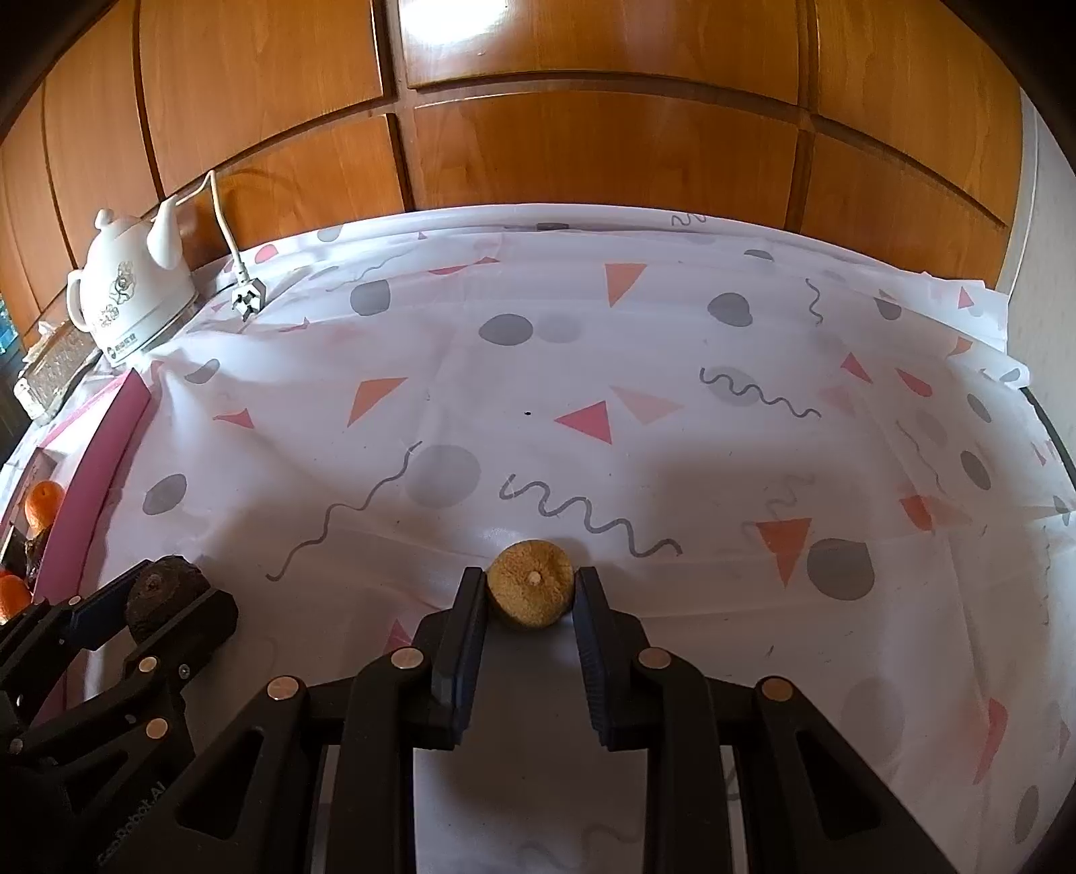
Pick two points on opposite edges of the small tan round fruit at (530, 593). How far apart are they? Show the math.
Real size ≈ 2.5 cm
Edge pixels: (530, 540), (530, 628)
Size in the image = 628 - 540 = 88 px
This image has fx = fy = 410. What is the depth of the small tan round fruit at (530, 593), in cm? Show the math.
Distance from the camera = focal length · real size / size in the image = 410 · 2.5 / 88 = 11.6 cm
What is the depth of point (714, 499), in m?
0.144
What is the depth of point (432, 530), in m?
0.142
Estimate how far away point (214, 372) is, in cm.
21.8
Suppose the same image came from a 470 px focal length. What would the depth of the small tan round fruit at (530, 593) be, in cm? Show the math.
Distance from the camera = focal length · real size / size in the image = 470 · 2.5 / 88 = 13.4 cm
